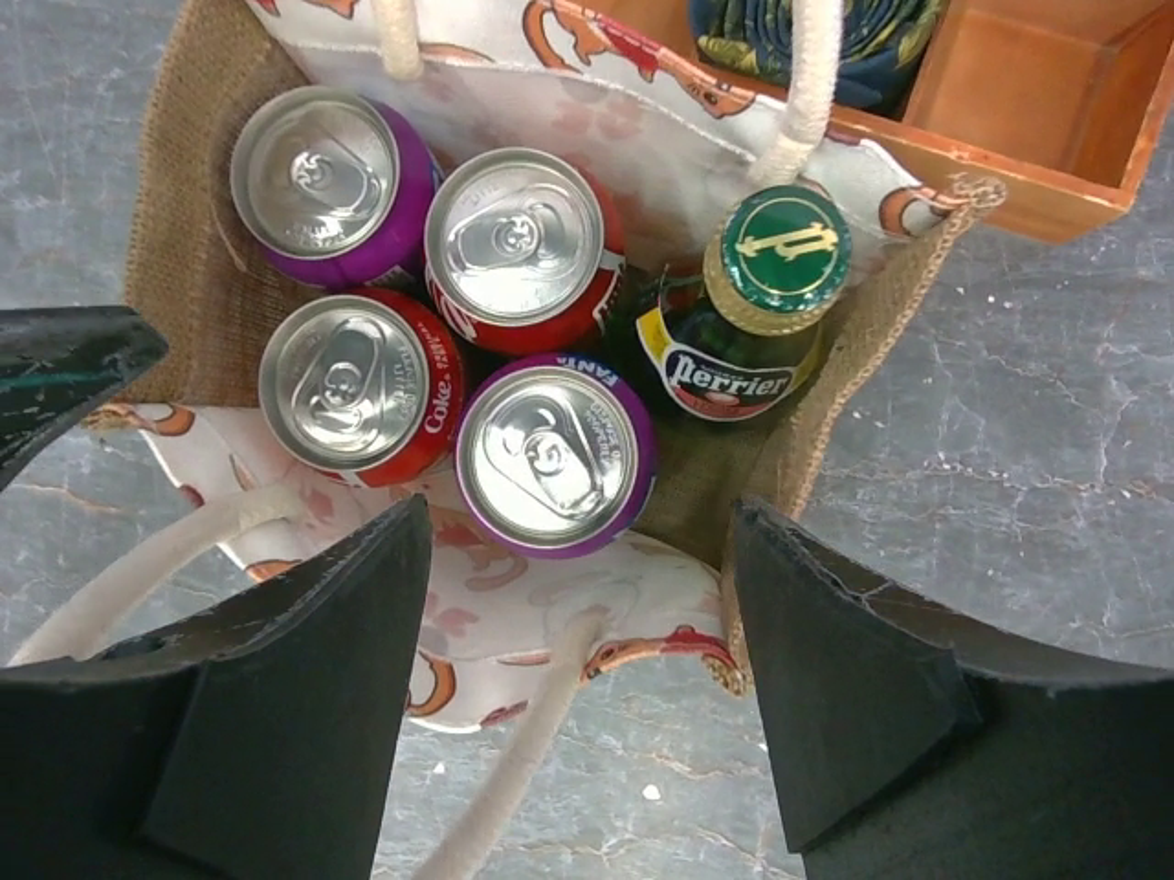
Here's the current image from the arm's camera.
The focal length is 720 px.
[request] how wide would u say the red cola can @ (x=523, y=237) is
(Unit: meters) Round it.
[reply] Around 0.06 m, I'd say.
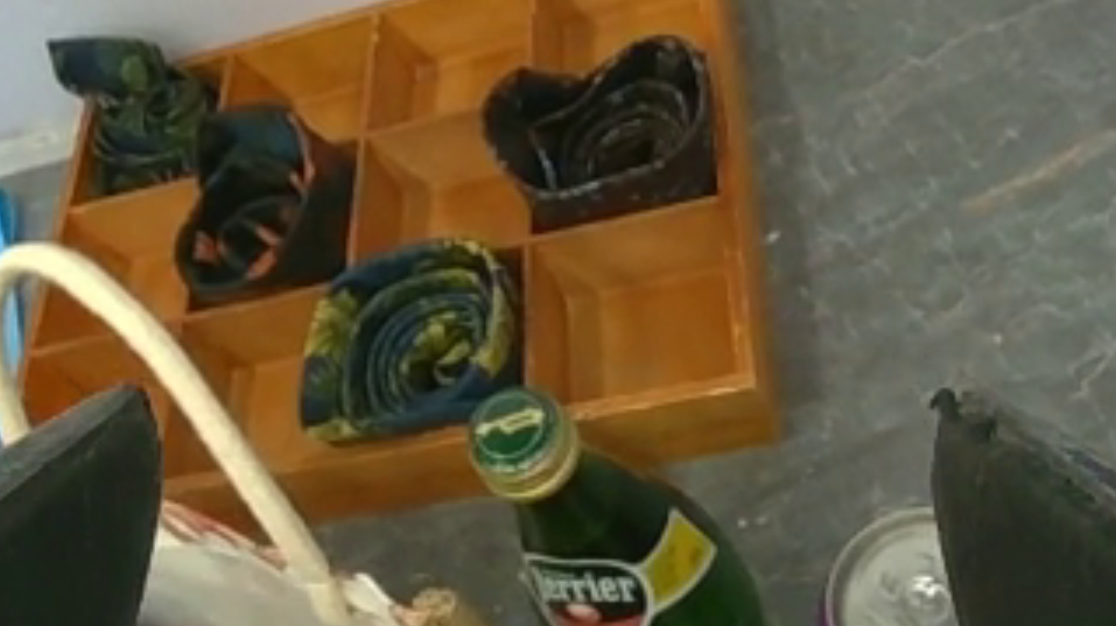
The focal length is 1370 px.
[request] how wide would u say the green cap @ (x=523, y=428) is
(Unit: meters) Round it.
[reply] Around 0.03 m, I'd say.
